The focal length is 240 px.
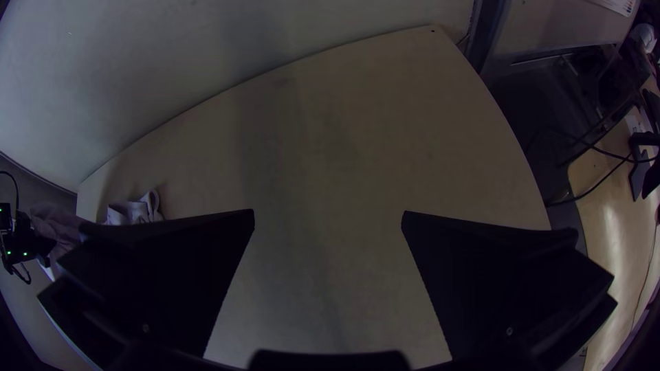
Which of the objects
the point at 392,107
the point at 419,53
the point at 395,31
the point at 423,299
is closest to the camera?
the point at 423,299

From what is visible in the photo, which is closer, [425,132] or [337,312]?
[337,312]

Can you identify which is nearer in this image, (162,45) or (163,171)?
(162,45)

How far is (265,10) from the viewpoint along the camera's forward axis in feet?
1.00

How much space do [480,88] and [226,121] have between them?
0.42 metres

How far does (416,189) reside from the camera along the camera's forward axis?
276 millimetres

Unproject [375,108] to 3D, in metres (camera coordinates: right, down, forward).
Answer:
(0.066, -0.070, 0.330)

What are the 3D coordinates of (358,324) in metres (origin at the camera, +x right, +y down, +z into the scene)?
(0.036, 0.202, 0.230)

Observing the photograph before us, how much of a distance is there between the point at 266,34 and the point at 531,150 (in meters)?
0.63

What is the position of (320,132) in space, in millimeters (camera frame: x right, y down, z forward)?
(-12, -34, 334)

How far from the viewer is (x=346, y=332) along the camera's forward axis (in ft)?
0.75

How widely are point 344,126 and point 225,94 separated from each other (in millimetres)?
245

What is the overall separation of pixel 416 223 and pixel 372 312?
0.21 meters

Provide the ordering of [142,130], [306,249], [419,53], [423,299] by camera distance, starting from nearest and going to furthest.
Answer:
[423,299], [306,249], [419,53], [142,130]

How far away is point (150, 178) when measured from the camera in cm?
38.4

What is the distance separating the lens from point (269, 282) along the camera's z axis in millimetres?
271

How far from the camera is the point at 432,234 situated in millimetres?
80

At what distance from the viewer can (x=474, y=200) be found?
25.3 cm

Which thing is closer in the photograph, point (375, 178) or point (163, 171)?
point (375, 178)

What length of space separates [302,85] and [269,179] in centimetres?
16.2

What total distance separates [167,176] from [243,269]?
9.49 inches

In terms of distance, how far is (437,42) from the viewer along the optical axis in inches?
13.85

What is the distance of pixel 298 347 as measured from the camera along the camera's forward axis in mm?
229
